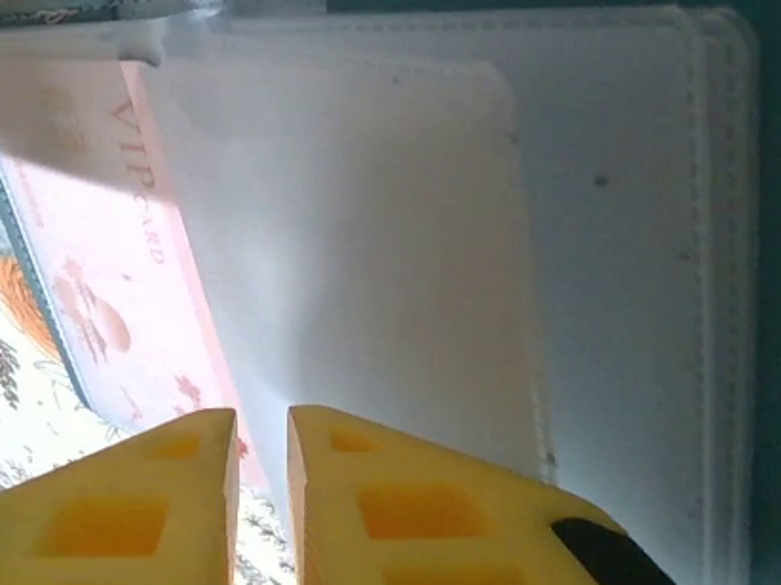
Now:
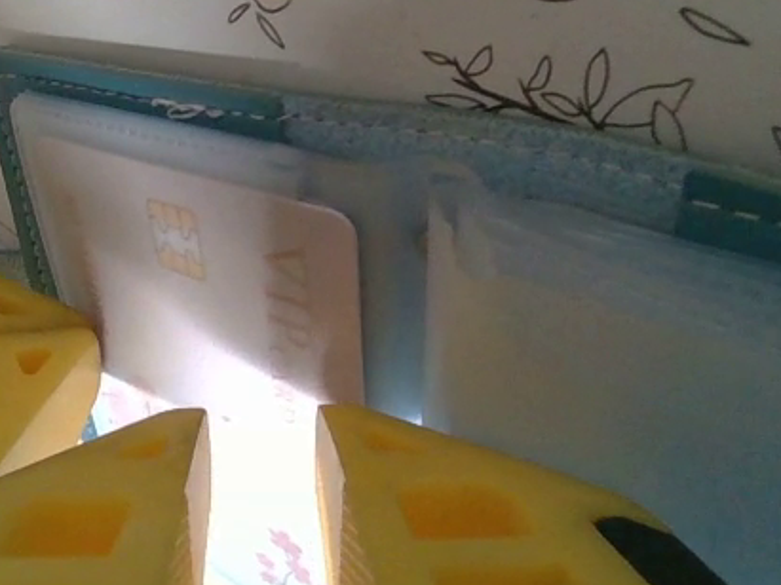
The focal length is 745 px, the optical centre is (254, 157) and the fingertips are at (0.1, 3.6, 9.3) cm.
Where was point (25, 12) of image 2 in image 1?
out of view
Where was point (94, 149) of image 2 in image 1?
[4, 60]
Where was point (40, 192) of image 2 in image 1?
out of view
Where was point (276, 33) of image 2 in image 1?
out of view
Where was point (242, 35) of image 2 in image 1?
out of view
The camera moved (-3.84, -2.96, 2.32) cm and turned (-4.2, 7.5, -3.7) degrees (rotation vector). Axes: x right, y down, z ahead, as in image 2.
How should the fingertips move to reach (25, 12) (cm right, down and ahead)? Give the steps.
In image 1: out of view, so can't triangulate
Estimated depth ≈ 11.2 cm
Right of the camera = (x - centre x) * depth / focal length = (25 - 254) * 11.2 / 745 = -3.4 cm
Down from the camera = (y - centre y) * depth / focal length = (12 - 157) * 11.2 / 745 = -2.2 cm
Offset = (right, down, depth) - fingertips = (-3.4, -2.2, 11.2) - (0.1, 3.6, 9.3) = (-3.5, -5.8, 1.9) cm
Between the fingers? no
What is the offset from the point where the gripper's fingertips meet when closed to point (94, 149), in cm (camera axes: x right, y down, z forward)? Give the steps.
In image 1: (4, 60)
Lens distortion: small
With the camera's turn undone = (4, 60) rotated by (4.2, -7.5, 3.7) degrees = (-105, -24)
Shift in x = -105 - 94 = -199 px
Pixels from centre = -105 - 254 = -359 px
Depth = (focal length * move right - pixels from centre * move ahead) / shift = (745 * (-3.84) - (-359) * 2.32) / (-199) = (-2860.8 - (-832.88)) / (-199) = -2027.92 / (-199) = 10.2 cm
Right of the camera = (x - centre x) * depth / focal length = (94 - 254) * 10.2 / 745 = -2.2 cm
Down from the camera = (y - centre y) * depth / focal length = (149 - 157) * 10.2 / 745 = -0.1 cm
Offset = (right, down, depth) - fingertips = (-2.2, -0.1, 10.2) - (0.1, 3.6, 9.3) = (-2.3, -3.7, 0.9) cm
Between the fingers? no
